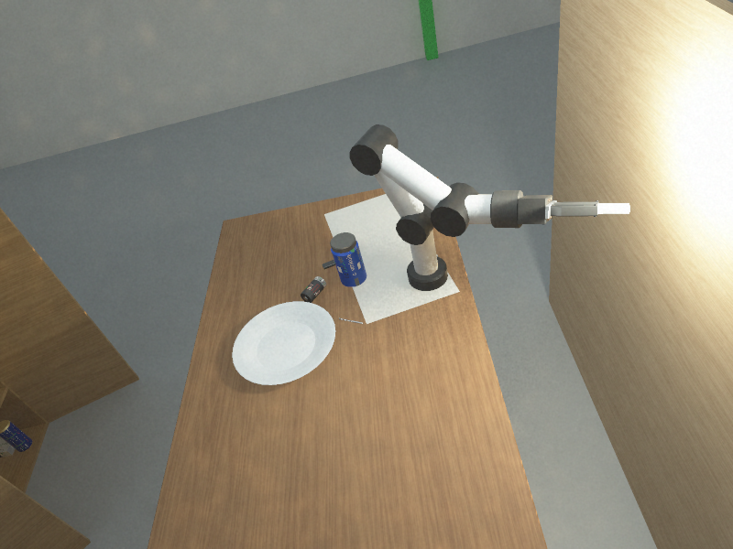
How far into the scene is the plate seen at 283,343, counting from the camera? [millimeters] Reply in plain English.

The camera is 1187mm from the plate seen at 283,343.

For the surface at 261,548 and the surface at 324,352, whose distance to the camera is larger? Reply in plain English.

I think the surface at 324,352.

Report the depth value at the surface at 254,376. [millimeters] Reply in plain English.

Approximately 1119mm.

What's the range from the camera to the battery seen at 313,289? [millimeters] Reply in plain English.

About 1258mm from the camera.

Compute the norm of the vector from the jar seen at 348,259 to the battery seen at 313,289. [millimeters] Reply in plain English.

Around 117mm.

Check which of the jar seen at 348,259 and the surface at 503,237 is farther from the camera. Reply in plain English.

The surface at 503,237.

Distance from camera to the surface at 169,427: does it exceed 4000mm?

No

